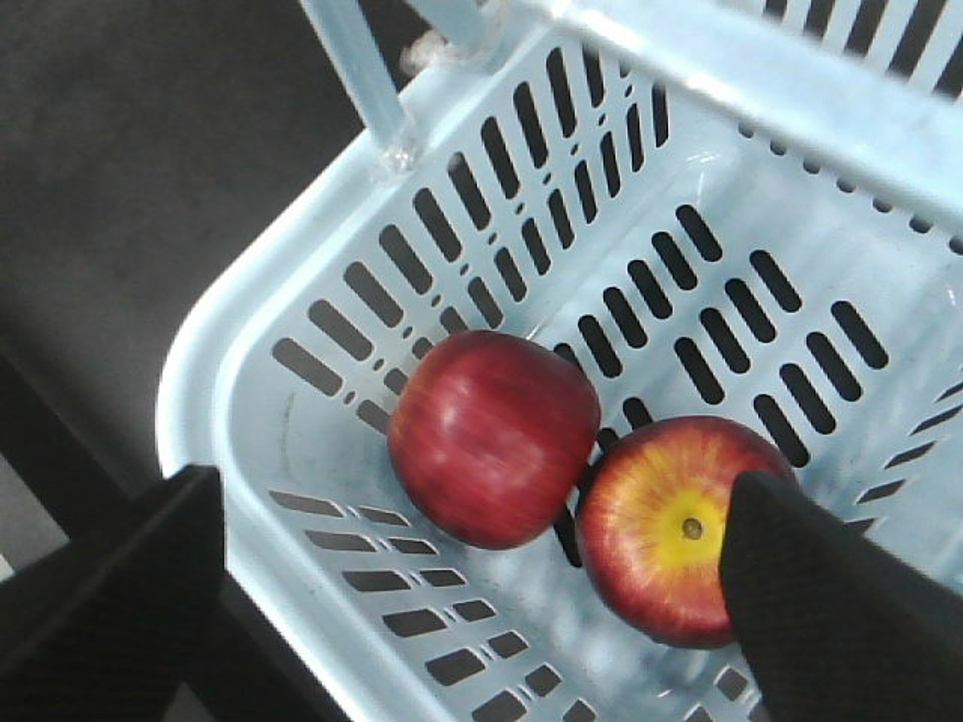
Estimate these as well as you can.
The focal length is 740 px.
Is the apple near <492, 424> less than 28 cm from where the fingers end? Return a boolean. True
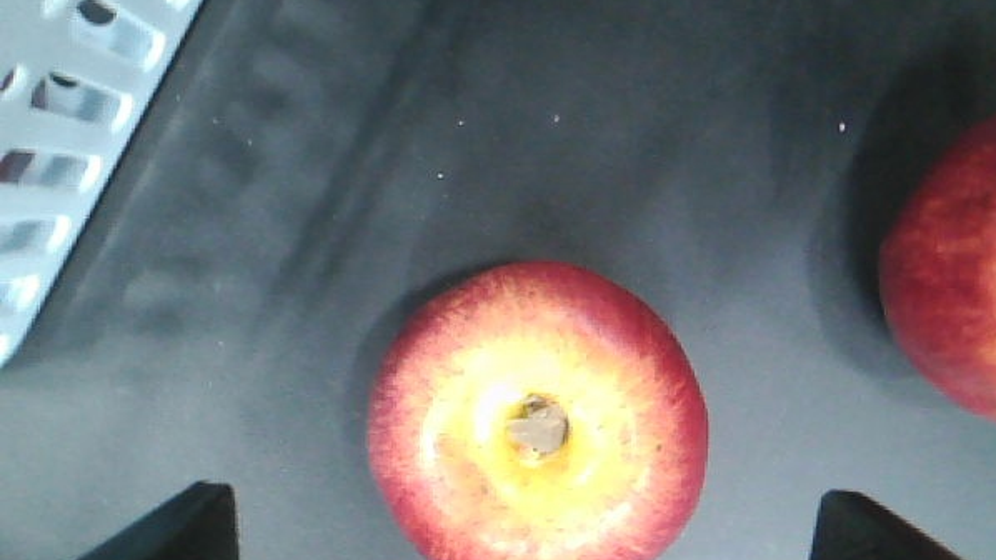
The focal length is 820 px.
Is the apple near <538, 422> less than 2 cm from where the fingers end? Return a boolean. False
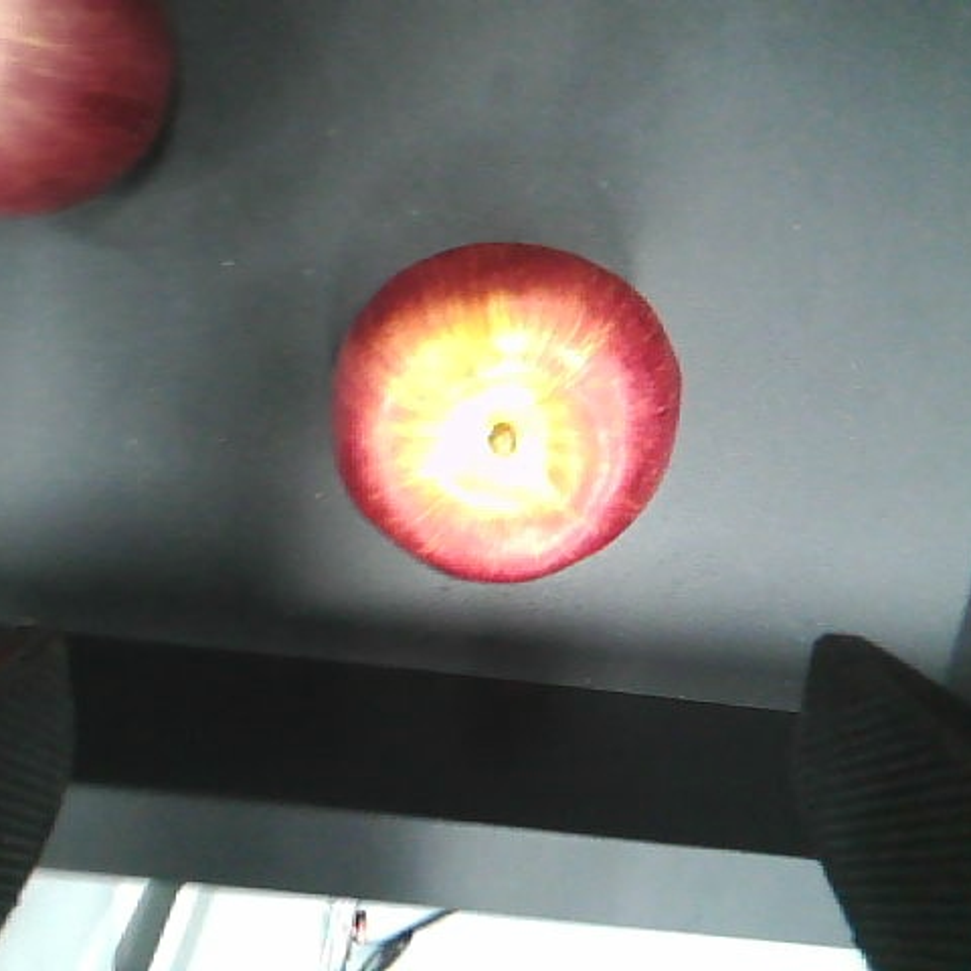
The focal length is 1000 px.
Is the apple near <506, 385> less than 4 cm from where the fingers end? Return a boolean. False
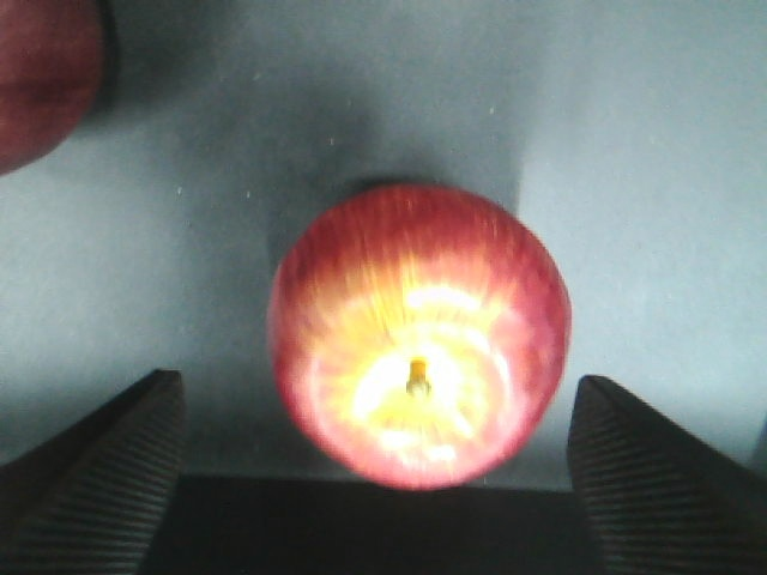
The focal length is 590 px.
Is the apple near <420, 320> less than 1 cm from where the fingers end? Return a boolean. False
